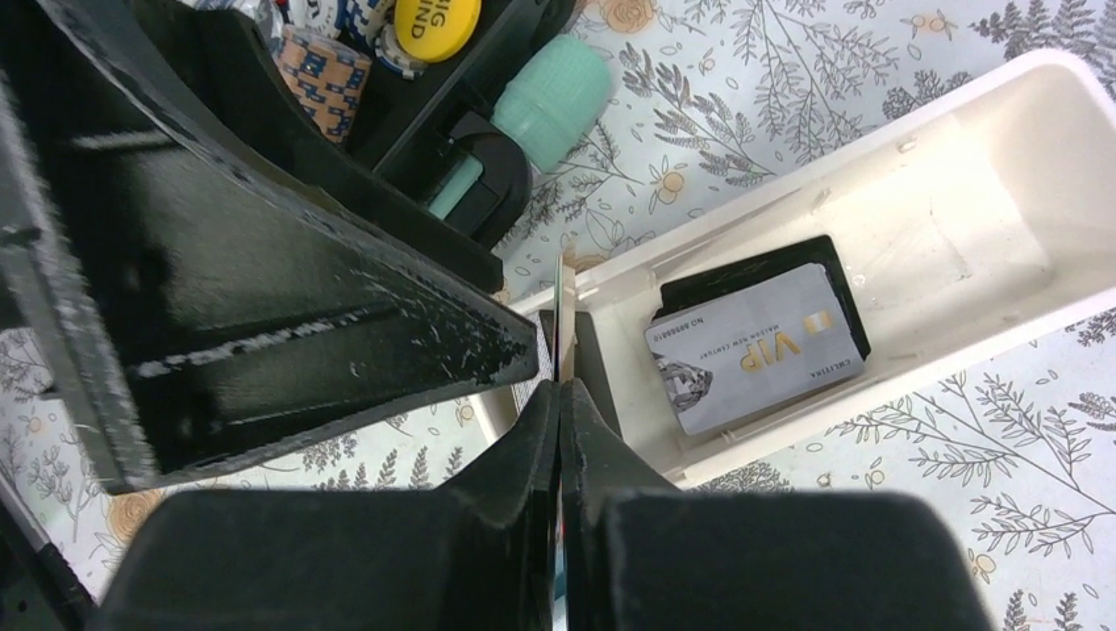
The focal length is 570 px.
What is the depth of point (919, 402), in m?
0.27
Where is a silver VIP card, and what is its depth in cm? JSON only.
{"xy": [757, 347], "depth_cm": 26.4}
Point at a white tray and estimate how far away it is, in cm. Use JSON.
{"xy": [962, 203], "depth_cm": 26.6}
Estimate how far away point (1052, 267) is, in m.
0.25
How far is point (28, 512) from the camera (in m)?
0.35
